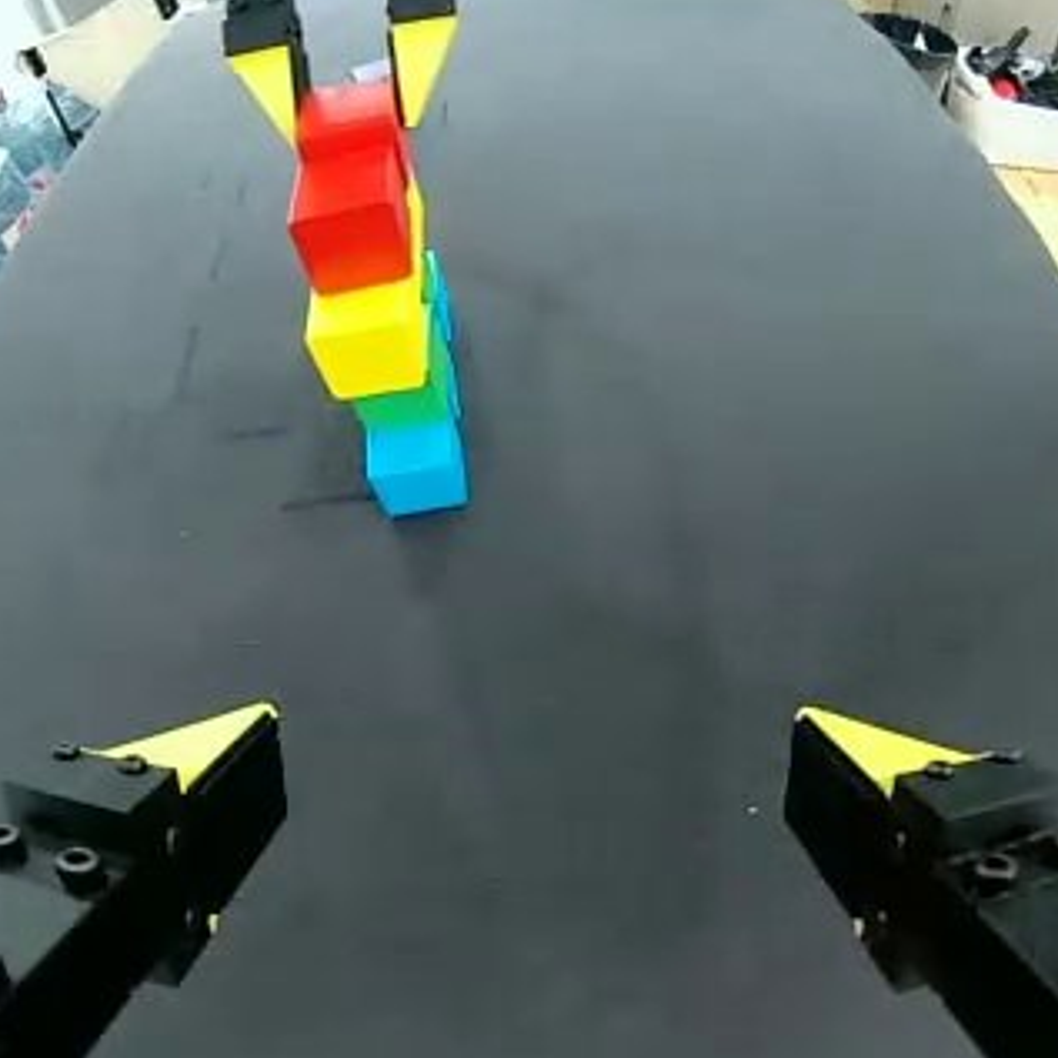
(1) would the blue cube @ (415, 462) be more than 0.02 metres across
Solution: Yes
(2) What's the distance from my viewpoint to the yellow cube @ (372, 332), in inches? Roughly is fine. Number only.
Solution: 8
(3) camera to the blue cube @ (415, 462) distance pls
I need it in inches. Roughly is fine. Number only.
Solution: 9
